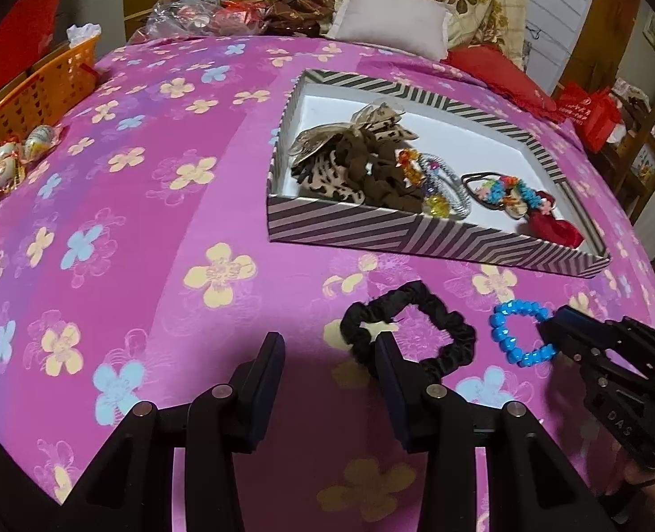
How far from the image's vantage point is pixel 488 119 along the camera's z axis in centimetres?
28.0

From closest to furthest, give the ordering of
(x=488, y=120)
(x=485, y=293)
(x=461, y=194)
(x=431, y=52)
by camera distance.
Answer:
(x=485, y=293)
(x=461, y=194)
(x=488, y=120)
(x=431, y=52)

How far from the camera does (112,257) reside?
140 millimetres

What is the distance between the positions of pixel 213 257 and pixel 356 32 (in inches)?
35.12

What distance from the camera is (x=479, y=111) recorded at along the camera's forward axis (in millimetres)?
274

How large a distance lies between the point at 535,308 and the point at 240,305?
0.198 m

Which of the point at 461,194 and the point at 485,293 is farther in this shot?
the point at 461,194

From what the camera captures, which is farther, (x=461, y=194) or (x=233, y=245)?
(x=461, y=194)

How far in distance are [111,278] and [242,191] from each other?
0.108 m

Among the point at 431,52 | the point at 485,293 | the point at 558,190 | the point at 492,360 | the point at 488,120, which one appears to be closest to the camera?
the point at 492,360

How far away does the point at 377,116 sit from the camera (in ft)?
0.687

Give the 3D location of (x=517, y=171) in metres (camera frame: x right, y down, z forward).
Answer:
(0.237, -0.120, 0.269)

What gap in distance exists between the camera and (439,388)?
72 millimetres

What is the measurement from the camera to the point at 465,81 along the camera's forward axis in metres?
0.492

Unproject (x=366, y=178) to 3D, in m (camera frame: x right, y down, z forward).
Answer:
(0.025, -0.057, 0.172)

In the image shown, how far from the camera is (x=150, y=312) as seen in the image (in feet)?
0.414

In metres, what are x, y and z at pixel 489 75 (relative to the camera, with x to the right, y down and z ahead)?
(0.459, -0.546, 0.538)

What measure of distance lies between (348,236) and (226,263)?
0.234 ft

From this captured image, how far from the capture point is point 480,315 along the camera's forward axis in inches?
6.03

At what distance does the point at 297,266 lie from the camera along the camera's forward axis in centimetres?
15.5

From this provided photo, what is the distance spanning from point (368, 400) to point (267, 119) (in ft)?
0.843

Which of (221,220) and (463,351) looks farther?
(221,220)

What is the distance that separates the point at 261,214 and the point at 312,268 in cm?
5.1
